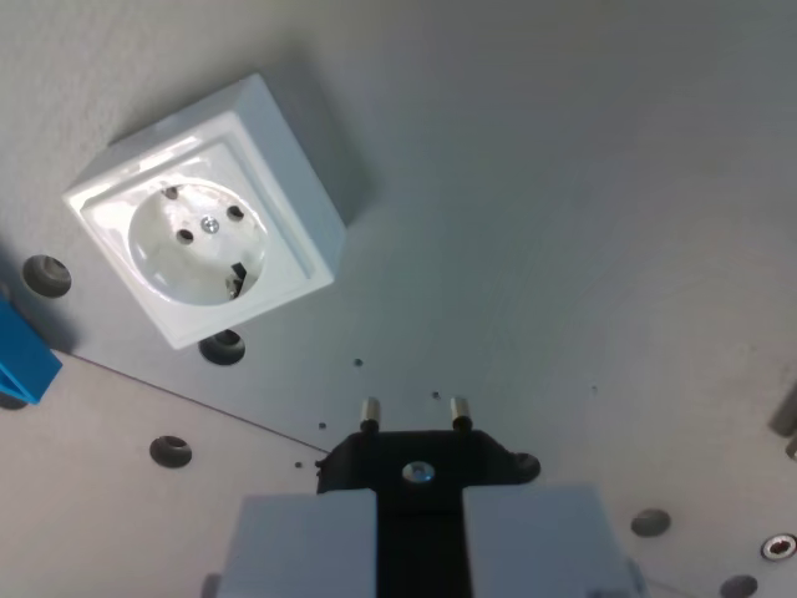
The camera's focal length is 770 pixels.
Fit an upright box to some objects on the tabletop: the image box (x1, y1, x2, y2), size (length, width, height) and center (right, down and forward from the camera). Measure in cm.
- white power socket: [65, 75, 345, 349]; [6.0, 6.0, 5.1]; [-5.8, -3.0, 25.1] cm

